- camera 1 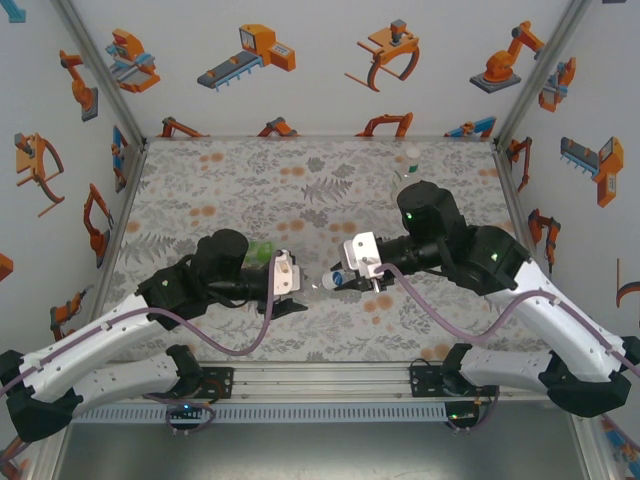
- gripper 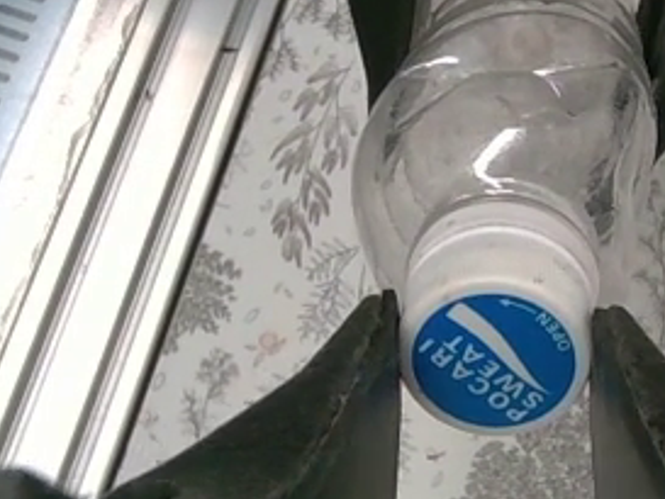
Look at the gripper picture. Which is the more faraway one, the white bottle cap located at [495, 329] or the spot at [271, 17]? spot at [271, 17]
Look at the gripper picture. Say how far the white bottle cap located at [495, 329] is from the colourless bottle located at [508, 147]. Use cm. 4.1
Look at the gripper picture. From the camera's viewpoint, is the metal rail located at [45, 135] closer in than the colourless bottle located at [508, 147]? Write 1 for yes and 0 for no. 0
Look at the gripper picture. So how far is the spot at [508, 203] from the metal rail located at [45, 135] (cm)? 36.8
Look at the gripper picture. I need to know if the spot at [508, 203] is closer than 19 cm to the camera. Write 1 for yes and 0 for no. 1
